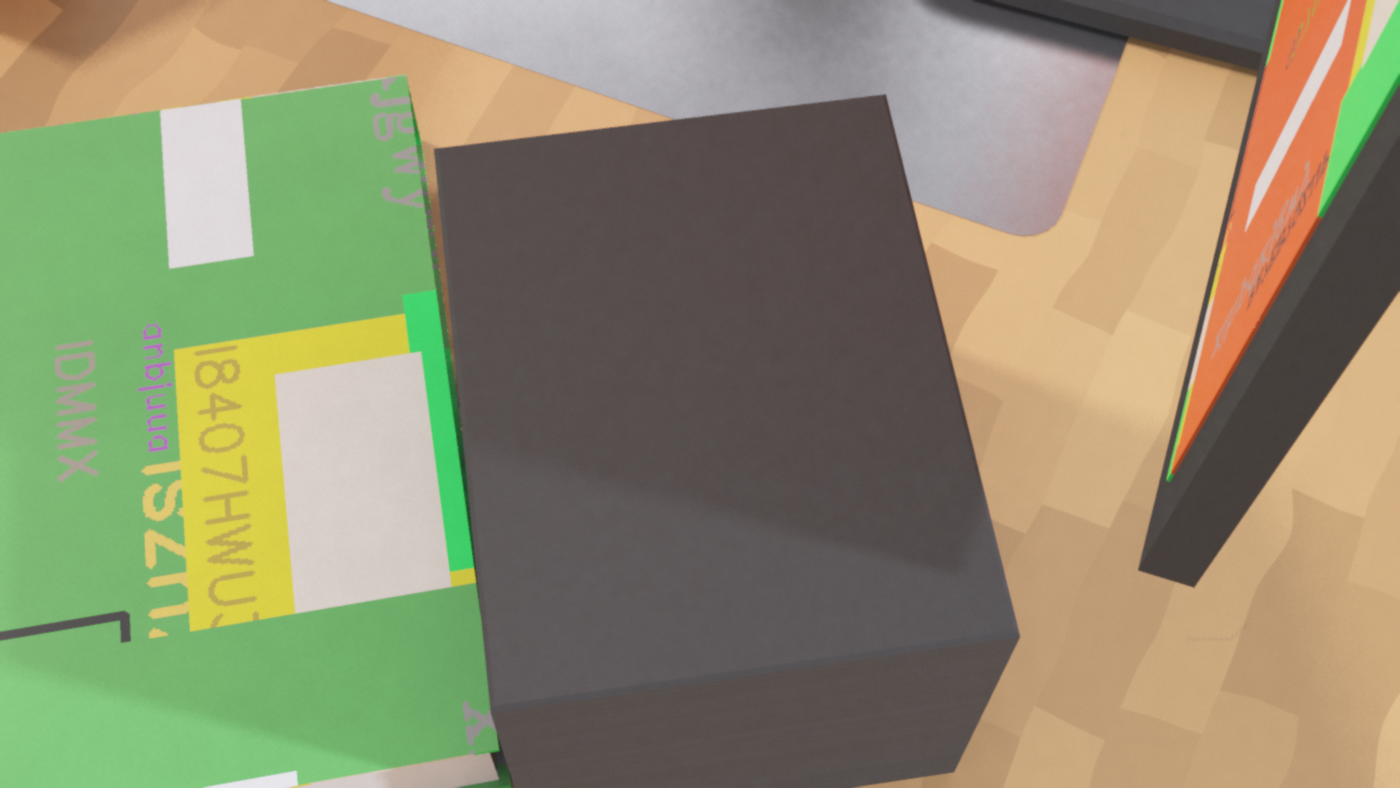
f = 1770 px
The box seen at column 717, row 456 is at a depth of 27.4 cm.
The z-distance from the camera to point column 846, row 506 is 27.0 cm.
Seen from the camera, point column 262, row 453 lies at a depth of 33.0 cm.
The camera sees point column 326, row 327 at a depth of 34.2 cm.
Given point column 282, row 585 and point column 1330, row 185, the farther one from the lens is point column 282, row 585.
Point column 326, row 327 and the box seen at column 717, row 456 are 10.4 cm apart.
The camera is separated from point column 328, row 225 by 35.3 cm.
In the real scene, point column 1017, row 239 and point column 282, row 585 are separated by 17.0 cm, point to point.
